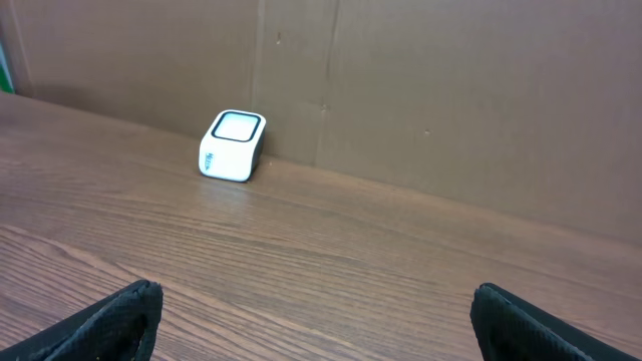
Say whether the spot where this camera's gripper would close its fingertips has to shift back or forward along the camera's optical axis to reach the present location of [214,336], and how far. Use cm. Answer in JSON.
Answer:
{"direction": "forward", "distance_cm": 19.1}

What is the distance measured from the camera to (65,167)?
511 mm

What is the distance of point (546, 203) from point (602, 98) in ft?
0.599

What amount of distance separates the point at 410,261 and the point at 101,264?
35.9 centimetres

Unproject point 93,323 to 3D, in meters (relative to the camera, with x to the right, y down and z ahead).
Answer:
(-0.048, 0.031, 0.068)

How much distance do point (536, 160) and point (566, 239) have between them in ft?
0.447

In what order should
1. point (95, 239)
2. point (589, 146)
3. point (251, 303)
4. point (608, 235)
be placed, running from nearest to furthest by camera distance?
1. point (251, 303)
2. point (95, 239)
3. point (589, 146)
4. point (608, 235)

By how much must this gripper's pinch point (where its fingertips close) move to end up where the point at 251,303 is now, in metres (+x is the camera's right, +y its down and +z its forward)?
(-0.066, 0.089, 0.230)

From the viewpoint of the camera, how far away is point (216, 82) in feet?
2.153

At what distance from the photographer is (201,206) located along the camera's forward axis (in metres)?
0.468

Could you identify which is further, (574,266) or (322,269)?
(574,266)

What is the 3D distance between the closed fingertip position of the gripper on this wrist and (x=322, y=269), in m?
0.298

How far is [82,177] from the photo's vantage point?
493mm

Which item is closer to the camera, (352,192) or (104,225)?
(104,225)

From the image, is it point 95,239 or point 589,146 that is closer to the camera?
point 95,239

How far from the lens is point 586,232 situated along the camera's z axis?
560mm

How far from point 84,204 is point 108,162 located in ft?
0.454

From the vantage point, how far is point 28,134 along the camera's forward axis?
602 mm

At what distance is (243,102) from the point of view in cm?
65.6

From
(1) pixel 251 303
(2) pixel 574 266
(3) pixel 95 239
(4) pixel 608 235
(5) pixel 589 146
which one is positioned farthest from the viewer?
(4) pixel 608 235

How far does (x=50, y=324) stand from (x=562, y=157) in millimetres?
696

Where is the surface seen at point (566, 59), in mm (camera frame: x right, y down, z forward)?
(370, -178, 480)

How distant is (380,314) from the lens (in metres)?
0.334

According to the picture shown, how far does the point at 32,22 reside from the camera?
734 mm

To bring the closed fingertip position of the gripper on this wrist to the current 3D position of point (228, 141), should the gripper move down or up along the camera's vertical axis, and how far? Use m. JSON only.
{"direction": "up", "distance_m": 0.097}

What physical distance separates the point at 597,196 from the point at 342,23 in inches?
20.22

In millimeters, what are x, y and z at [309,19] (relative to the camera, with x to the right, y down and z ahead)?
(-15, -276, 561)
